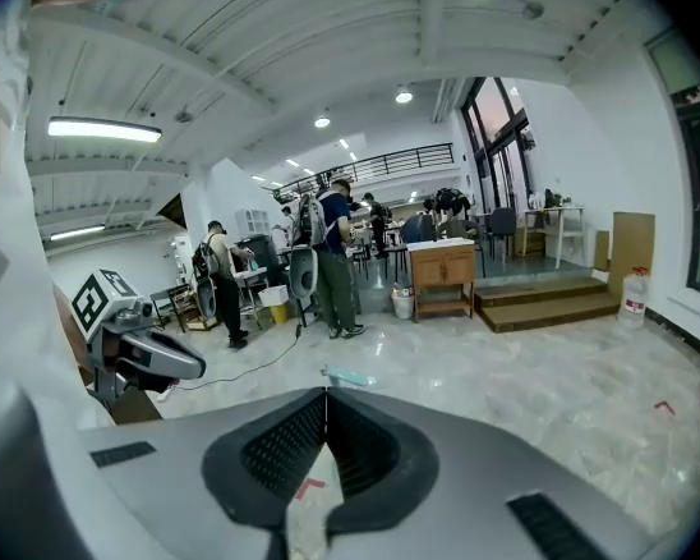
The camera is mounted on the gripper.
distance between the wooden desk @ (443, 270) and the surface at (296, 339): 1.64 m
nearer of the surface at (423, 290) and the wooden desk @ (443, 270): the wooden desk @ (443, 270)
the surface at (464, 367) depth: 1.16 m
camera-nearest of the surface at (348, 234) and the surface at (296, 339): the surface at (348, 234)
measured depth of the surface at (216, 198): 2.70 m
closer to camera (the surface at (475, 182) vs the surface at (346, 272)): the surface at (346, 272)
